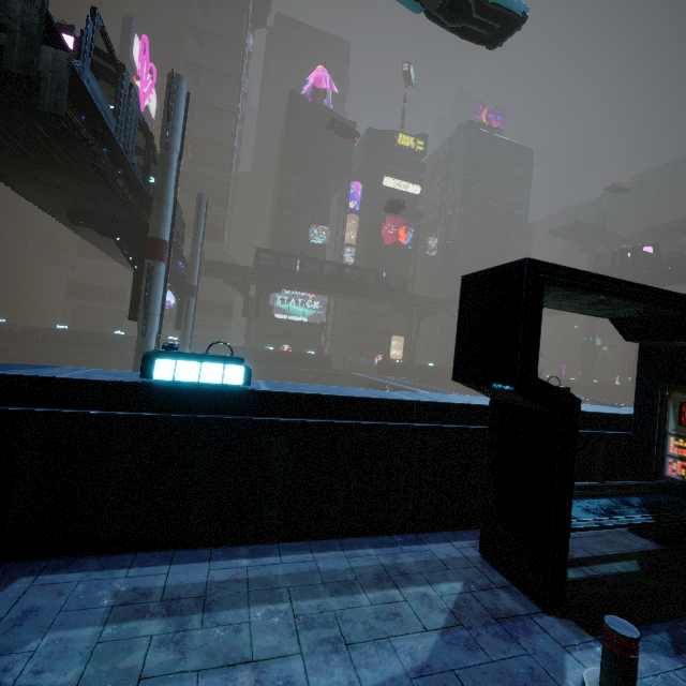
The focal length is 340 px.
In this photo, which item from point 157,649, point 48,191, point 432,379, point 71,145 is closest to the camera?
point 157,649

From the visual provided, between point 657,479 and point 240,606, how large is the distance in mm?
6762

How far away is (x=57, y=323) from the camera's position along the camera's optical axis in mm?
62906

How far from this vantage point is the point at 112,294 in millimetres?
53125

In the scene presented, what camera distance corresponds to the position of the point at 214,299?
57.5 meters

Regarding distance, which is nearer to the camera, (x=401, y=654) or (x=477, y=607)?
(x=401, y=654)

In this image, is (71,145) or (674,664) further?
(71,145)

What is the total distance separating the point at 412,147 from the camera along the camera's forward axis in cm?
6366

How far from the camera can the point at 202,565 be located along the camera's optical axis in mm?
3982

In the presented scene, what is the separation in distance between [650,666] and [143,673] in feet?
14.7

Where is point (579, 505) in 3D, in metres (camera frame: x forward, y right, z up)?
(4.73, 3.26, -2.24)

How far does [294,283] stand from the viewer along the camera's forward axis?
4722 cm

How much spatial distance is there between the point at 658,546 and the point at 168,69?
250ft

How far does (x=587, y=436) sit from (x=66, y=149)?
1596 cm

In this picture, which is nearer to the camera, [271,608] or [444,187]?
[271,608]

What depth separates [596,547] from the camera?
5.39 meters

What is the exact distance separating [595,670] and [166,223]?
757 inches

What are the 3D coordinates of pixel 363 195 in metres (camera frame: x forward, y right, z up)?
(67.12, 4.09, 28.84)

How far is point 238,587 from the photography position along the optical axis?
12.1ft

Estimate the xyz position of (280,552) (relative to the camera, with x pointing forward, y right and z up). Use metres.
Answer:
(4.39, -0.80, -2.68)

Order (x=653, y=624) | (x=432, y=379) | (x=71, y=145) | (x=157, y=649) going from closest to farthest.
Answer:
(x=157, y=649) → (x=653, y=624) → (x=71, y=145) → (x=432, y=379)

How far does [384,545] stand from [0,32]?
13.2m

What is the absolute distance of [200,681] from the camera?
2.64 metres
